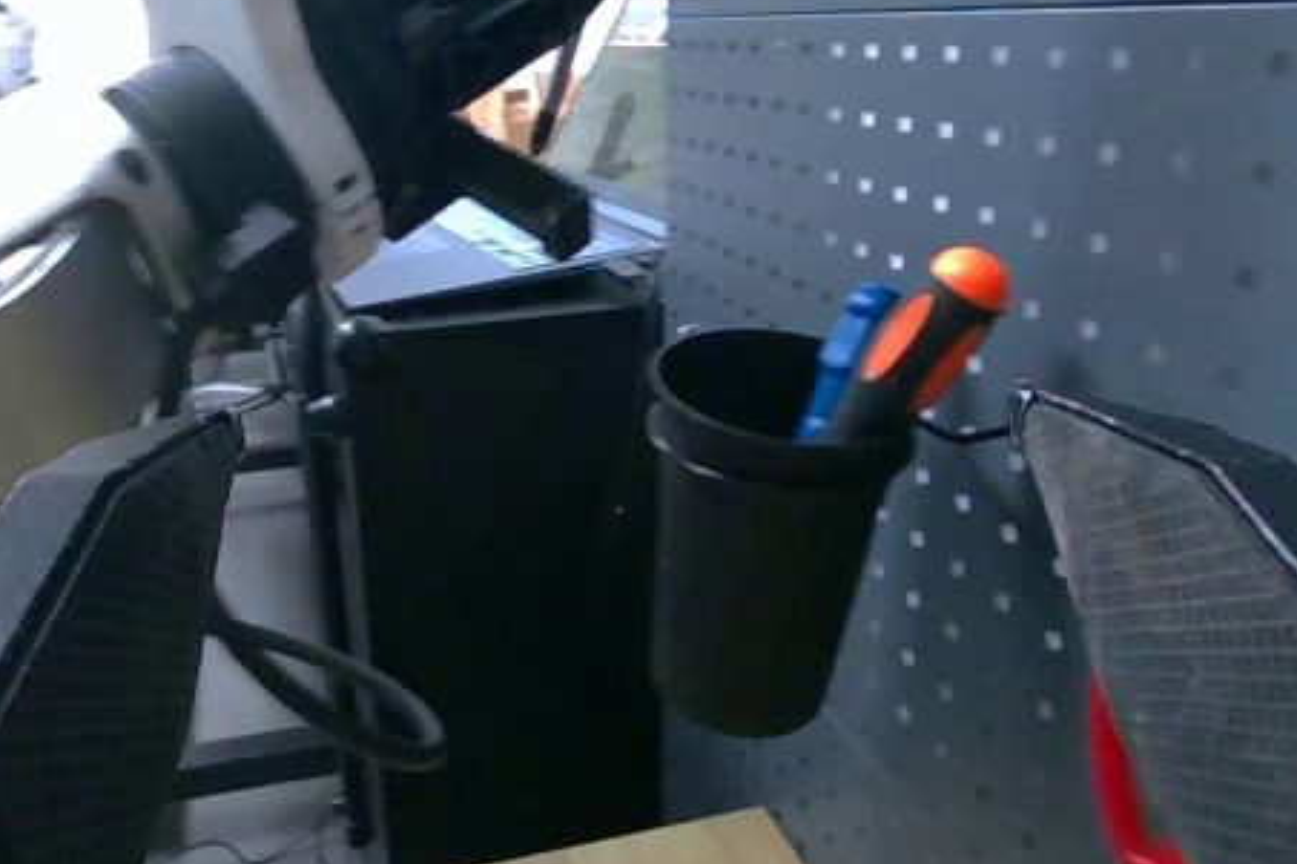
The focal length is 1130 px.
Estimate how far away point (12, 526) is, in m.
0.077
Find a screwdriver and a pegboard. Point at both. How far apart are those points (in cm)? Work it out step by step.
Screwdriver: pixel (925, 345), depth ≈ 34.6 cm
Pegboard: pixel (1154, 73), depth ≈ 30.2 cm
Difference across the image ≈ 8.8 cm
Depth difference = 34.6 − 30.2 = 4.4 cm
Distance = √(difference across the image² + depth difference²) = √(8.8² + 4.4²) = 9.8 cm
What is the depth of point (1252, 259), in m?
0.280
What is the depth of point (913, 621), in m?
0.463
